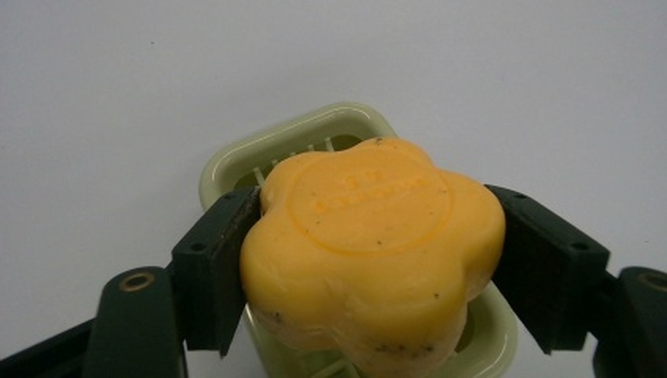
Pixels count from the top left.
<question>Camera distance of point 468,194? Use cm. No need to be exact.</question>
<answer>8 centimeters</answer>
<question>Of the orange soap located at 375,243 and the pale green dish located at 315,142, which sits deeper in the scene?</question>
<answer>the pale green dish</answer>
<question>depth from camera for point 24,48
Use cm. No need to be exact.</question>
<answer>20 centimeters</answer>
